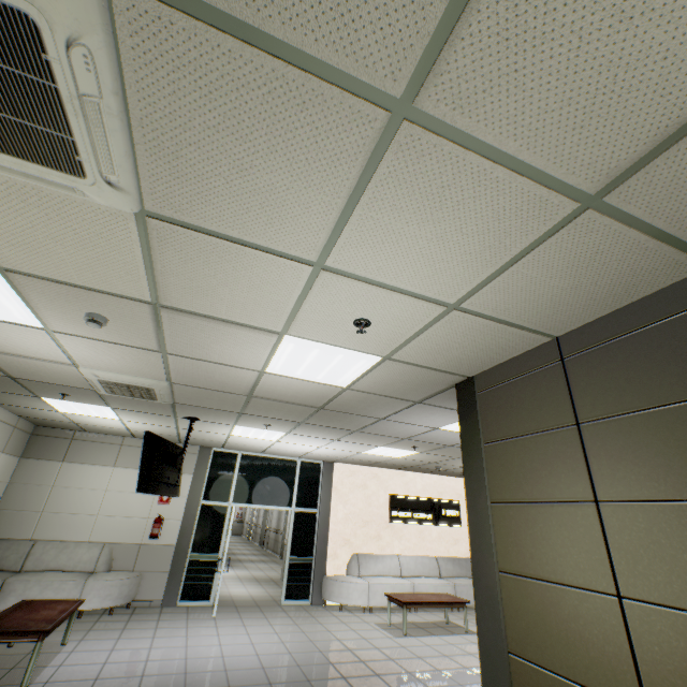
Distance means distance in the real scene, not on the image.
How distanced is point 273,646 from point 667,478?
20.3 ft

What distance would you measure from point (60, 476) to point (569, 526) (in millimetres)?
9388

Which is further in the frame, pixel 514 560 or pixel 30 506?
pixel 30 506

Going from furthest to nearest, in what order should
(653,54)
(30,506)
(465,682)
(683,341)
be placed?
(30,506) > (465,682) > (683,341) > (653,54)

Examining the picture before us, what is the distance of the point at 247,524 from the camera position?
27047 millimetres

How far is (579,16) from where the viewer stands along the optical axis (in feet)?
3.36

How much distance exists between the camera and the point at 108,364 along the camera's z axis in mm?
3902

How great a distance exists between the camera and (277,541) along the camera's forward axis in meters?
17.3

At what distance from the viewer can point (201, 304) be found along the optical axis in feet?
8.59

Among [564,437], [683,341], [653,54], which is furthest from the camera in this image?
[564,437]

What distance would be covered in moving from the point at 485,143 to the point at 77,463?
969cm

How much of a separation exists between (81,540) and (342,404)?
686 centimetres

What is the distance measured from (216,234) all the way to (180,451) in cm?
540

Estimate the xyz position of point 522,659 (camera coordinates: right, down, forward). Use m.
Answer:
(1.26, 2.23, 2.43)

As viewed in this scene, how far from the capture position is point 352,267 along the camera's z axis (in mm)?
2121

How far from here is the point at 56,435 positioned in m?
7.72

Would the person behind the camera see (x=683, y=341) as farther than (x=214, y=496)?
No

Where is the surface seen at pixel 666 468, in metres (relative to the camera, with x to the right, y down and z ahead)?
(1.80, 0.70, 1.92)

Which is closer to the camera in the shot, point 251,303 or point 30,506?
point 251,303

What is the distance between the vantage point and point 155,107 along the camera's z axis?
134 centimetres

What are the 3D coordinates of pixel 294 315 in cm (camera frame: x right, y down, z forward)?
(-38, -22, 270)

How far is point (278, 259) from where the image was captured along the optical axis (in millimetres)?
2094

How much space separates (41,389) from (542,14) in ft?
21.6
